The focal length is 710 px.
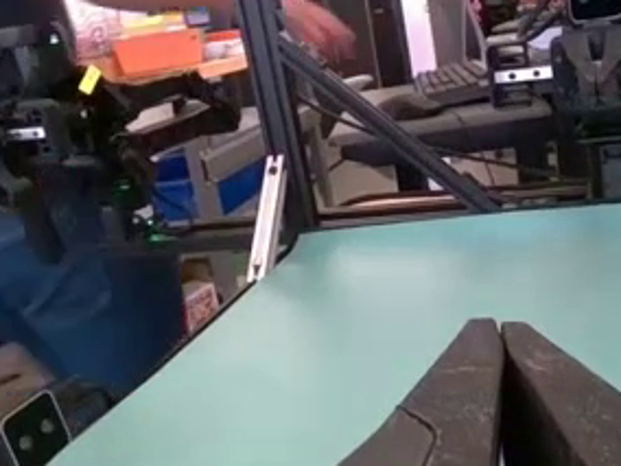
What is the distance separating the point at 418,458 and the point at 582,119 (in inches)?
27.99

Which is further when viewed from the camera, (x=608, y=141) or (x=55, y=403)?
(x=608, y=141)

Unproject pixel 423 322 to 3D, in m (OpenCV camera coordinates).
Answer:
(0.095, 0.074, 0.580)

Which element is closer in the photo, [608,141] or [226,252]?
[608,141]

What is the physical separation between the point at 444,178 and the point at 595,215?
0.175 metres

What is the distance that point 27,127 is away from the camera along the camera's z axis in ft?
2.091

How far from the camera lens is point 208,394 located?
543mm

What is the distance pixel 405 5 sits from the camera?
227.5 cm

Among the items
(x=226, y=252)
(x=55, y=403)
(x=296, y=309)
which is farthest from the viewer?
(x=226, y=252)

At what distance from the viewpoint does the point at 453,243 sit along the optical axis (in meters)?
0.744

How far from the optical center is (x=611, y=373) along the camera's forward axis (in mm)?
446

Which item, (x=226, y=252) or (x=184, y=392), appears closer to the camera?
(x=184, y=392)

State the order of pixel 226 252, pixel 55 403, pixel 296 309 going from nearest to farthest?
pixel 55 403, pixel 296 309, pixel 226 252

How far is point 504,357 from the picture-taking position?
0.087 meters

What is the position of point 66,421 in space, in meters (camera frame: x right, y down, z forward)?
(-0.162, 0.128, 0.515)

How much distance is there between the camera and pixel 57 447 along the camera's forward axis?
1.666 feet

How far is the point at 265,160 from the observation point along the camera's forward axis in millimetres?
833

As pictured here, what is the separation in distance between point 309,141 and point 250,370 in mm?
399

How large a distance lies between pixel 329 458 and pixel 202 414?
0.122 meters

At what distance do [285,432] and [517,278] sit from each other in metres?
0.267

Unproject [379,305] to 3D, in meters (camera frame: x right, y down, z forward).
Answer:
(0.064, 0.065, 0.634)

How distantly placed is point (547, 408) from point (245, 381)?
0.491m

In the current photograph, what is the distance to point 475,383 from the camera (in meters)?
0.079
